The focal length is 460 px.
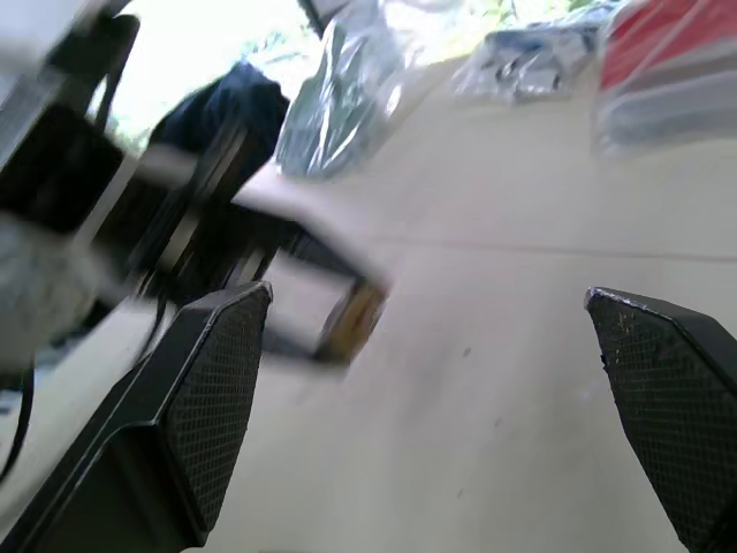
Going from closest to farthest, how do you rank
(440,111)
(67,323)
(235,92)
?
(67,323) → (440,111) → (235,92)

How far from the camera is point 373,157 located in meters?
0.53

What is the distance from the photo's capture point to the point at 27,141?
12.1 centimetres

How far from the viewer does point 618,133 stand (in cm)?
32.7

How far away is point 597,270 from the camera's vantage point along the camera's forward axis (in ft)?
0.85

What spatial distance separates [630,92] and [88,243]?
1.138 feet

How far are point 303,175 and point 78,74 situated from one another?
0.45 m

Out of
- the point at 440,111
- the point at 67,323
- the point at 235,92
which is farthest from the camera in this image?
the point at 235,92

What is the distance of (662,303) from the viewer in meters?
0.09

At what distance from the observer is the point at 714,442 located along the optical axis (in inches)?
2.51

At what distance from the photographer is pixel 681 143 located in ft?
0.98

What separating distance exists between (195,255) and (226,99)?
89.0 centimetres

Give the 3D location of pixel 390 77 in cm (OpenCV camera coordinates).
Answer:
(3.7, -25.3, 57.5)

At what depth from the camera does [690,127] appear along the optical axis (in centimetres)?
30.0

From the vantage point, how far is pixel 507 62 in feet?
1.55

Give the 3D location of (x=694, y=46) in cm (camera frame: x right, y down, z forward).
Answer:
(21.4, -14.8, 28.8)

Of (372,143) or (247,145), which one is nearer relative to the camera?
(247,145)

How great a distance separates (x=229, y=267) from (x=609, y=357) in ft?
0.42

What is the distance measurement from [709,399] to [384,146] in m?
0.50

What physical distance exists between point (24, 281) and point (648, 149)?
0.37m

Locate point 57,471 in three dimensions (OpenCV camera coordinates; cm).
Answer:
(-3.6, 2.3, 5.3)

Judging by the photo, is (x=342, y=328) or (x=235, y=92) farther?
(x=235, y=92)
